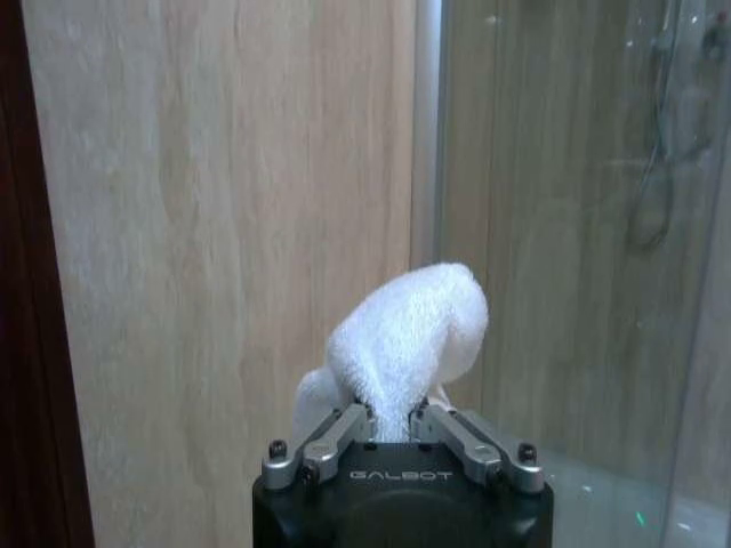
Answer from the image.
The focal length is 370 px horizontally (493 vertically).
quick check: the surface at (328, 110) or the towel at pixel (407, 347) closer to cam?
towel at pixel (407, 347)
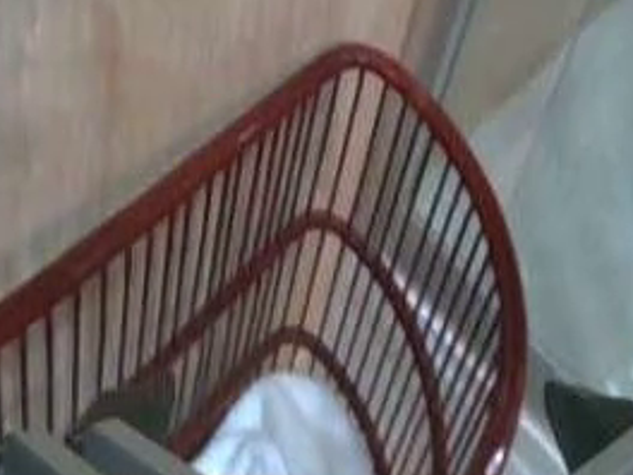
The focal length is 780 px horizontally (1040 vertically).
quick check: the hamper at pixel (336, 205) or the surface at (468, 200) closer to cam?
surface at (468, 200)
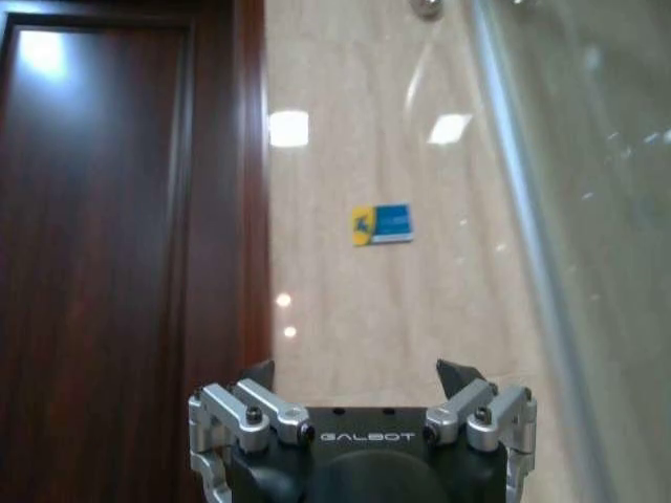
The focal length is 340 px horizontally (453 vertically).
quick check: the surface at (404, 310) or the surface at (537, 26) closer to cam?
surface at (404, 310)
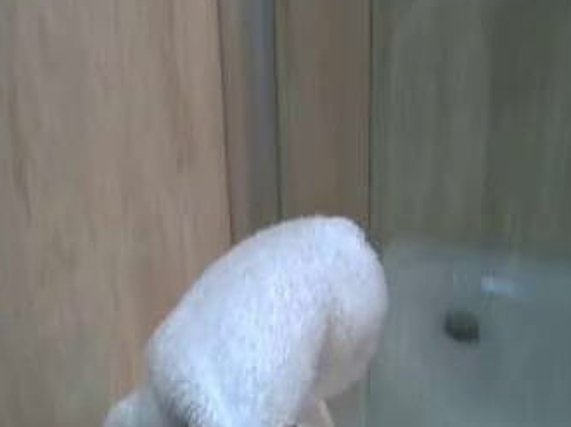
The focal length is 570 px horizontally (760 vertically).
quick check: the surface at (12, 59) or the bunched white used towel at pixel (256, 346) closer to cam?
bunched white used towel at pixel (256, 346)
